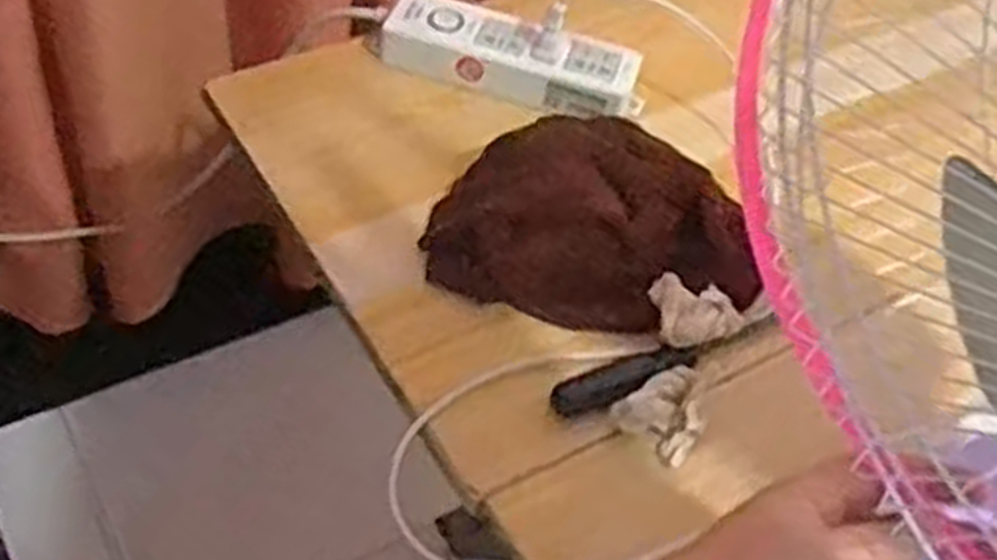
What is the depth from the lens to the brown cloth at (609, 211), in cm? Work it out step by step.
Opposite edges: (417, 241), (758, 270)
True size across the view ≈ 20.0 cm
Apparent size = √((758 − 417)² + (270 − 241)²) = 342 px
Focal length ≈ 1150 px
Depth = focal length × true size / apparent size = 1150 × 20.0 / 342 = 67.3 cm
